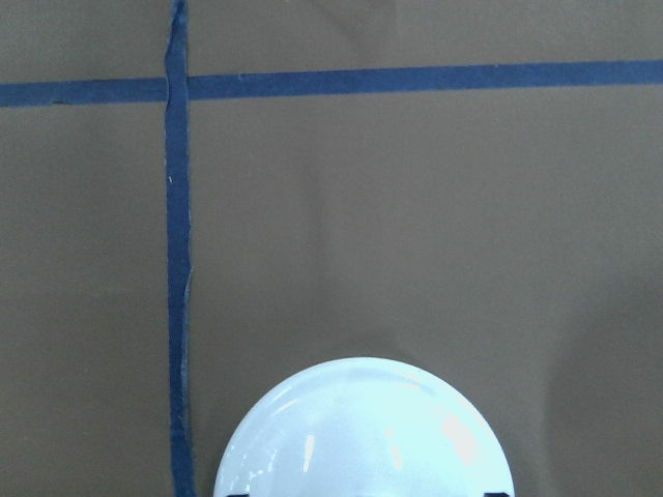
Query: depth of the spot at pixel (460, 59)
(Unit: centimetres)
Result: 19.1 centimetres.
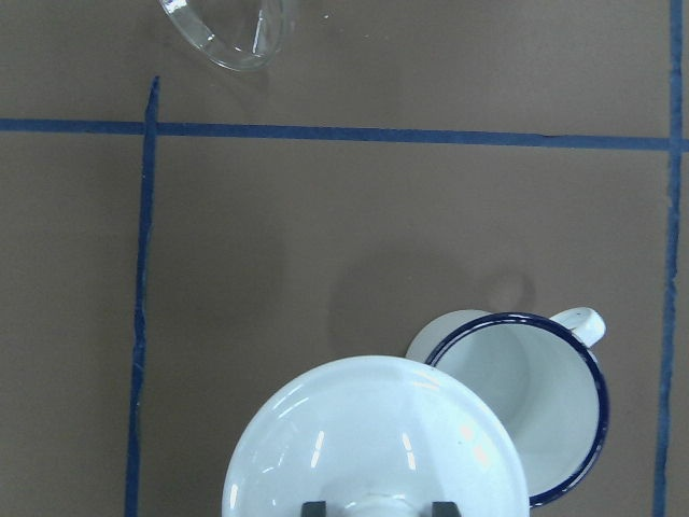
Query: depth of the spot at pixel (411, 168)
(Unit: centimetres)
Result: 37.2 centimetres.
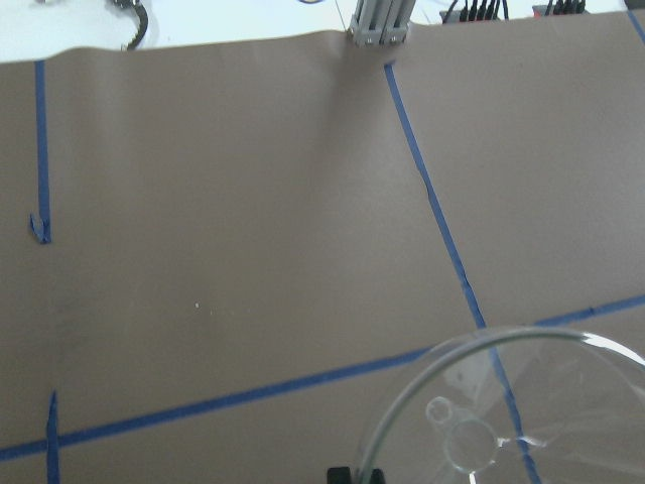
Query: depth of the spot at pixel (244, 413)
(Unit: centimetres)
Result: 39.9 centimetres.
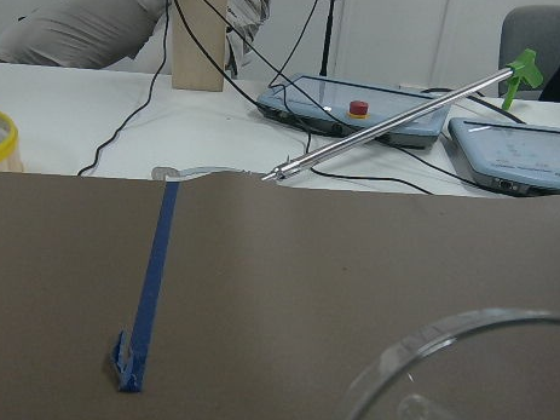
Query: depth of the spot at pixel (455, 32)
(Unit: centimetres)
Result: 218.8 centimetres.
